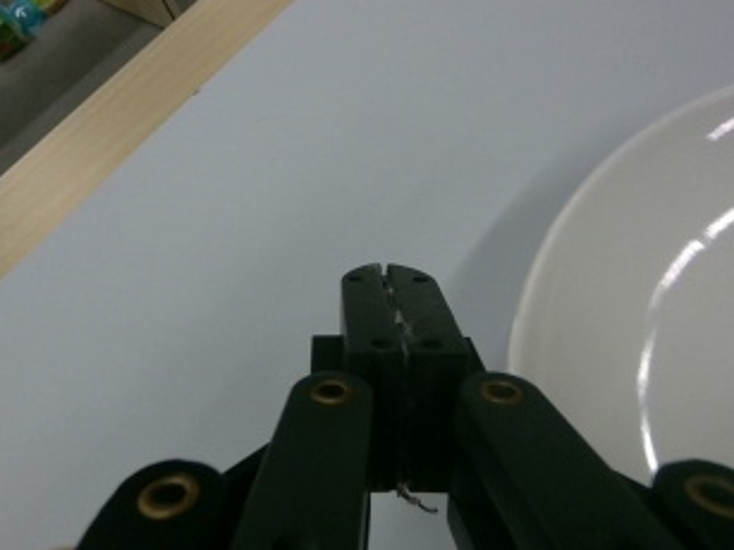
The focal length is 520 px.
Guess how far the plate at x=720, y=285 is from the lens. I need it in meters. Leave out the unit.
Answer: 0.154
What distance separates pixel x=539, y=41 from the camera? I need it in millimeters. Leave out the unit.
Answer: 214
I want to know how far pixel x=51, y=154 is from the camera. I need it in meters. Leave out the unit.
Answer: 0.303
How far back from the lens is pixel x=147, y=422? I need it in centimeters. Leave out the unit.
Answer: 17.4
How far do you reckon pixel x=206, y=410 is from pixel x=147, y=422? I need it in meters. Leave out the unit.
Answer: 0.022
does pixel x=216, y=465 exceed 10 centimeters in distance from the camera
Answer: yes
